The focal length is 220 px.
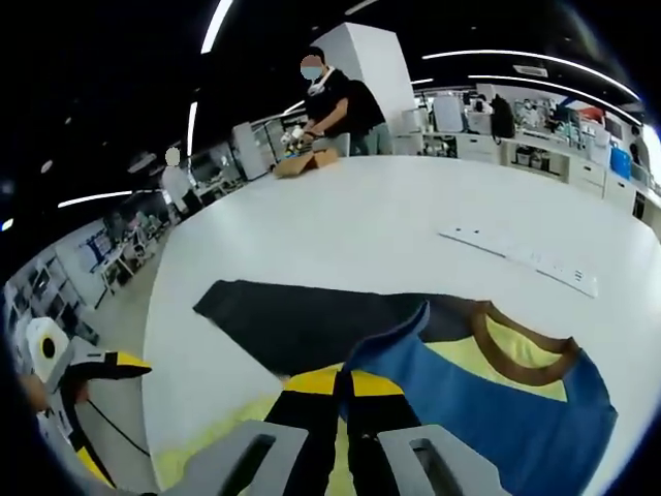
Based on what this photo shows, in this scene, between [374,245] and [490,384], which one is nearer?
[490,384]

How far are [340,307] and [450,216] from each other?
290mm

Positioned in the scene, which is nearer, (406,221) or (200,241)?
(406,221)

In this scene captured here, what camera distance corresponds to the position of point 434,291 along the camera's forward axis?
0.25 meters

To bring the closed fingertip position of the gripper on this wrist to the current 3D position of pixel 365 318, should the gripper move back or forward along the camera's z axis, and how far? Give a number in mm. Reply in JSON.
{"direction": "forward", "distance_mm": 119}

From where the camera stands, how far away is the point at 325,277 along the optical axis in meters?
0.33

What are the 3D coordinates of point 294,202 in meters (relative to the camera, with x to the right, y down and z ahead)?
(-0.148, -0.219, 0.695)

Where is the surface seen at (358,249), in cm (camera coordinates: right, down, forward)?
(3.3, -3.1, 36.7)

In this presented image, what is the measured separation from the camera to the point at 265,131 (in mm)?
4446

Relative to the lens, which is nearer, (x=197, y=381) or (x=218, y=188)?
(x=197, y=381)

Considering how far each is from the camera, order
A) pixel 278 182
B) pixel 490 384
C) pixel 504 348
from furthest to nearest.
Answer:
pixel 278 182, pixel 504 348, pixel 490 384

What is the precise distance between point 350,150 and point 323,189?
757 millimetres

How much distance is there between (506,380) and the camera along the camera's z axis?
13.3 centimetres

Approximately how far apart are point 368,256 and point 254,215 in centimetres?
52.0

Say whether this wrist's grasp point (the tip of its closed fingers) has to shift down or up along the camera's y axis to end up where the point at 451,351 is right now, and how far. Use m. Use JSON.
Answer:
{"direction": "down", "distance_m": 0.024}

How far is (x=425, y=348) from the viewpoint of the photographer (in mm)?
181

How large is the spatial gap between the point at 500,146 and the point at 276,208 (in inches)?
80.32

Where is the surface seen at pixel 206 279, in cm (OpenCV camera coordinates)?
(-30.0, 2.6, 42.8)

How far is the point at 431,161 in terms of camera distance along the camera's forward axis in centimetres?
76.6

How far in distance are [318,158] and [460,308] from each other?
3.616ft

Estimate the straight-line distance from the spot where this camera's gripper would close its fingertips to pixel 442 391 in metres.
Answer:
0.09

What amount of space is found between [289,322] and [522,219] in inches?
18.24

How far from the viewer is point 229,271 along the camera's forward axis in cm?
42.7

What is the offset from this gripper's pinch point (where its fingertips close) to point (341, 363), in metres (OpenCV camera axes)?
(-0.009, 0.040, 0.078)

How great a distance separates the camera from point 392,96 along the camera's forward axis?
2000 millimetres

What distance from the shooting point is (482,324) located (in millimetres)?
187

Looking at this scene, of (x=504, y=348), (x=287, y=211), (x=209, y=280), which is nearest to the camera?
(x=504, y=348)
